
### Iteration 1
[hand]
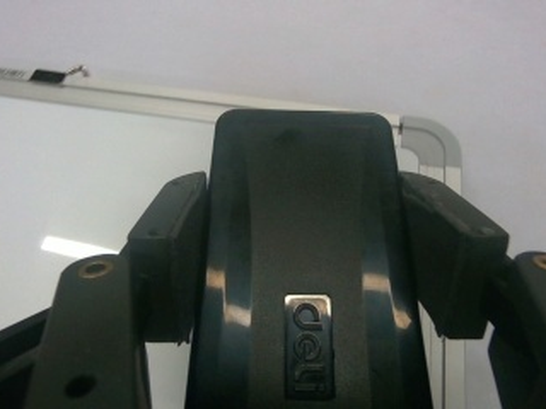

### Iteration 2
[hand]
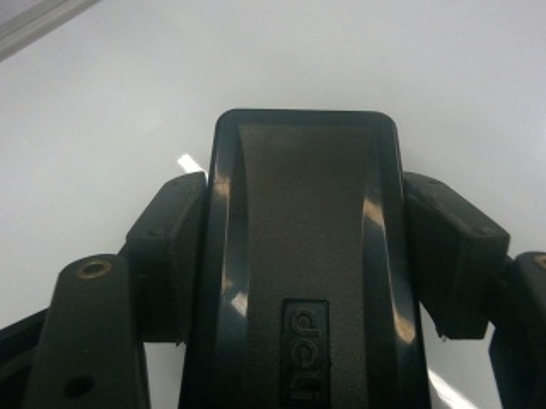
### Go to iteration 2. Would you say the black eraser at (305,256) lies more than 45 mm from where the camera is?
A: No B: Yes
B

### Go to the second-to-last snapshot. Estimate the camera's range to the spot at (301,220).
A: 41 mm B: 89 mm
B

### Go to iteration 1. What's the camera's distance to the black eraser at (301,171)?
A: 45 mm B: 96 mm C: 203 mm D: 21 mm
B

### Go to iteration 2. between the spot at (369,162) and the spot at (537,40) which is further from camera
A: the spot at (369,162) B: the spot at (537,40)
B

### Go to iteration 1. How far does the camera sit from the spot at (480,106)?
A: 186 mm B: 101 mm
A

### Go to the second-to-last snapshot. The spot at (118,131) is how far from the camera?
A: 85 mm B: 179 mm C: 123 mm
B

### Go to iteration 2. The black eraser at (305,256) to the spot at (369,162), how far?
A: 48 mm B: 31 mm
B

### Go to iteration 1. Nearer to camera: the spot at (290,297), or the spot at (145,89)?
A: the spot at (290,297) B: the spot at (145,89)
A

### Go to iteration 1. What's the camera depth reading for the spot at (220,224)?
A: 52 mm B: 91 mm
B

